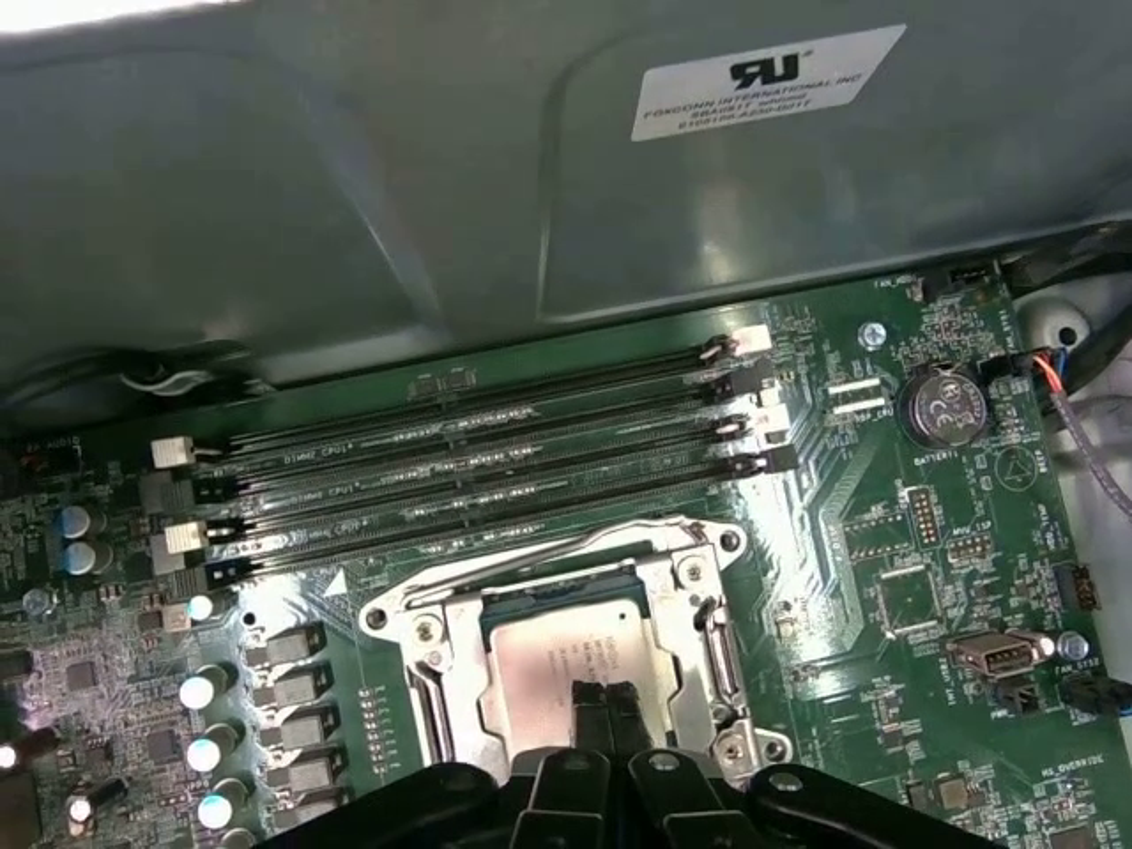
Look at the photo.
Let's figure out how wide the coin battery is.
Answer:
approx. 2.3cm
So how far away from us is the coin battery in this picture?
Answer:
approx. 18.7cm
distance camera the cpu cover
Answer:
approx. 17.4cm
